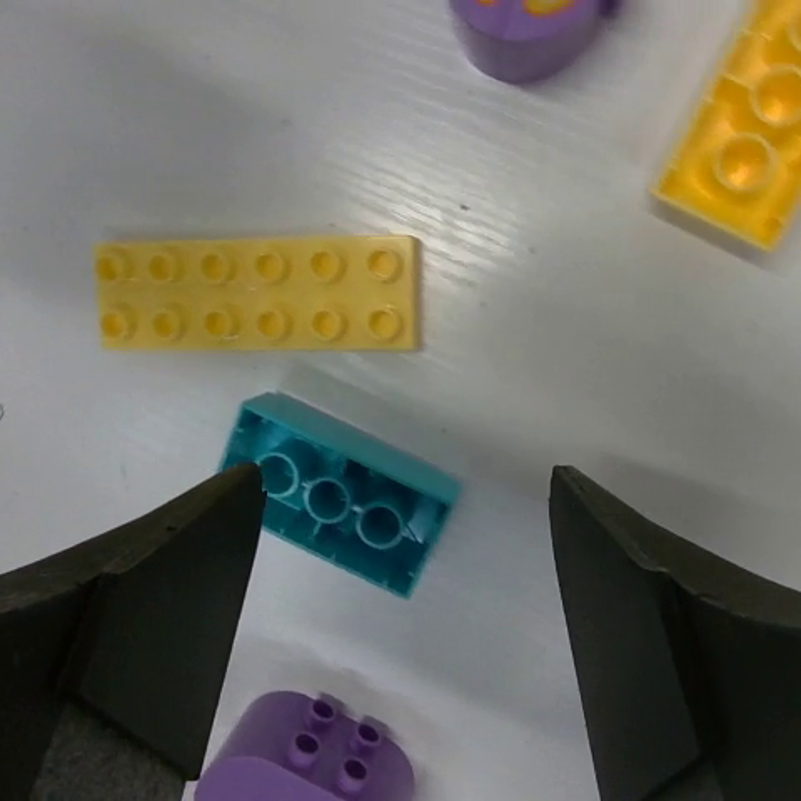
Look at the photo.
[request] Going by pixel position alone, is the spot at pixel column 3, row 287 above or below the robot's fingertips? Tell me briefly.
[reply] In the photo, the spot at pixel column 3, row 287 is above the robot's fingertips.
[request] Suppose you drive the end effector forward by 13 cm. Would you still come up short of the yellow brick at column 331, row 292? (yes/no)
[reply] No
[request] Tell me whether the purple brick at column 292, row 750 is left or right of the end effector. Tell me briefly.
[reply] Left.
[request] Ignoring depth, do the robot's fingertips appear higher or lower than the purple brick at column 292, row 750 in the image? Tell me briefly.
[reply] The robot's fingertips are higher in the image.
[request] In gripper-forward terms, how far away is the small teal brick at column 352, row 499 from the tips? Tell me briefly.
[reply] Close to 1.0 cm.
